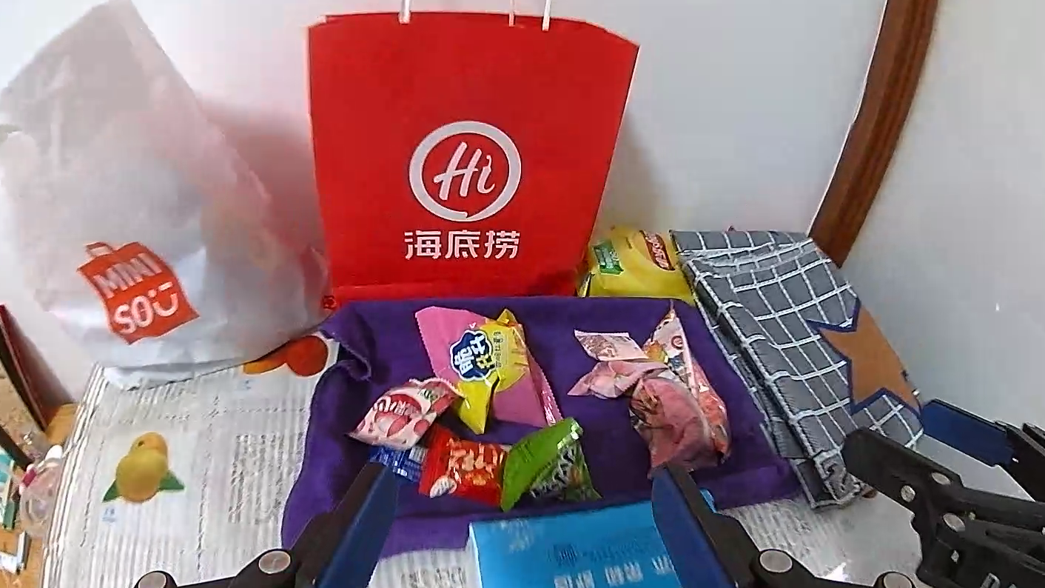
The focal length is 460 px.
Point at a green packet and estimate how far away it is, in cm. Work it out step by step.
Position in the image: (545, 469)
Opposite edges: (503, 472), (583, 454)
Apparent span = √((583 − 503)² + (472 − 454)²) = 82 px
Physical span ≈ 5.2 cm
Depth = focal length × physical span / apparent span = 460 × 5.2 / 82 = 29.2 cm
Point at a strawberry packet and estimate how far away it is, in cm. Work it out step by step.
Position in the image: (400, 413)
Opposite edges: (376, 446), (435, 377)
Apparent span = √((435 − 376)² + (446 − 377)²) = 91 px
Physical span ≈ 6.4 cm
Depth = focal length × physical span / apparent span = 460 × 6.4 / 91 = 32.4 cm
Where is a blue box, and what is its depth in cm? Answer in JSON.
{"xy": [585, 587], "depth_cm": 21.4}
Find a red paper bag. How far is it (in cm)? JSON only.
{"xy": [471, 158], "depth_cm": 31.2}
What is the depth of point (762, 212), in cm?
57.5
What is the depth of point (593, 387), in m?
0.37
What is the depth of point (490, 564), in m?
0.22
